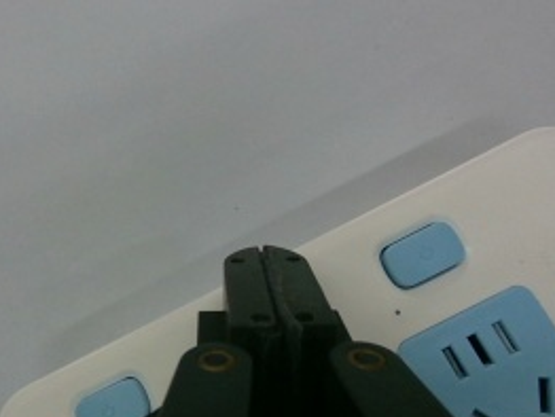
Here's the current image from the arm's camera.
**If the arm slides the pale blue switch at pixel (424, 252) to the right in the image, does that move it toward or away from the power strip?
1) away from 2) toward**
2

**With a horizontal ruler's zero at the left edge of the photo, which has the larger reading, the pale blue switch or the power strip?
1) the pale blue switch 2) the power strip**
2

